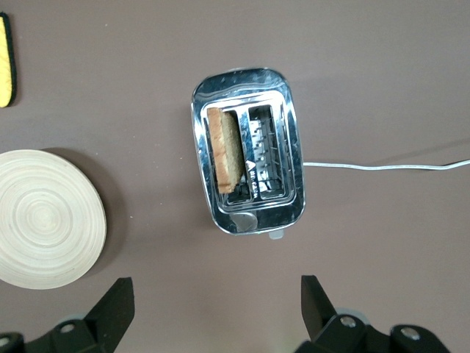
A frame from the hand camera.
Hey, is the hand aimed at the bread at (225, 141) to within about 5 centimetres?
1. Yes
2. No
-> 2. No
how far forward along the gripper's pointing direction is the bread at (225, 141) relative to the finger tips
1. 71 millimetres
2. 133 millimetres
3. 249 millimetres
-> 3. 249 millimetres
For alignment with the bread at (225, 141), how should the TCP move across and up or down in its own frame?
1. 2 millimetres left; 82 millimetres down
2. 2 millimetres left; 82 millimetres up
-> 2. 2 millimetres left; 82 millimetres up
